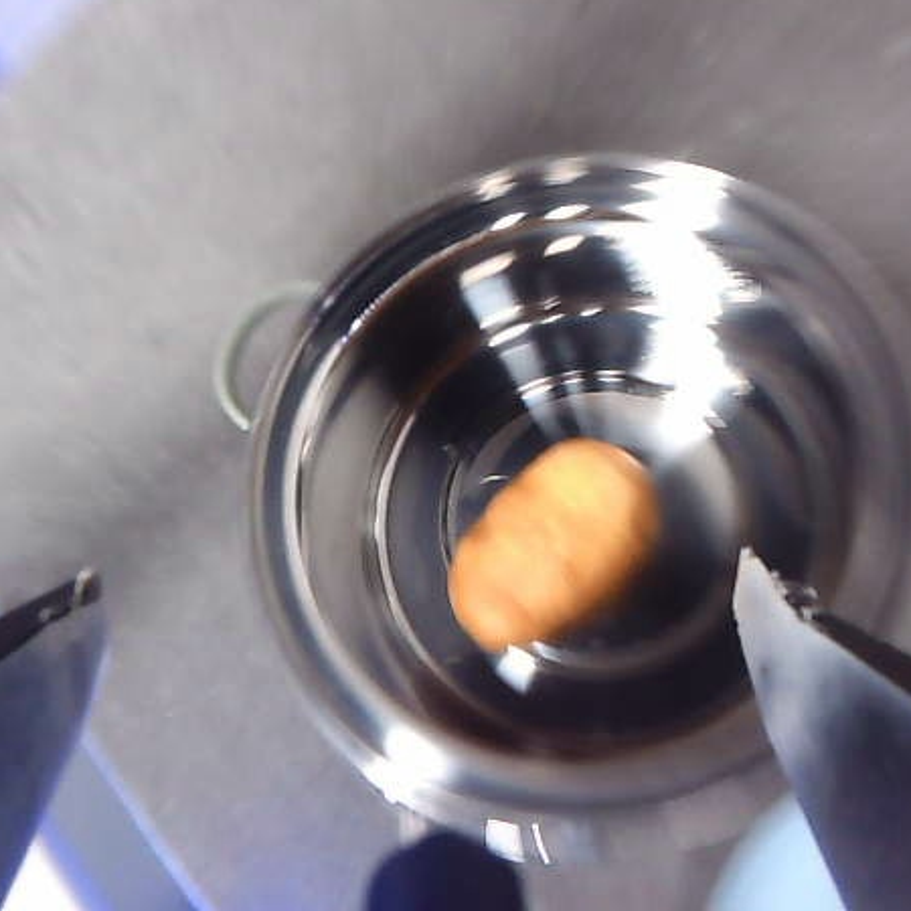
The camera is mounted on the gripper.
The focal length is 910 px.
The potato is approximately 5.9 centimetres in width.
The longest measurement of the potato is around 9.2 centimetres.
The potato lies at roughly 33.7 centimetres from the camera.
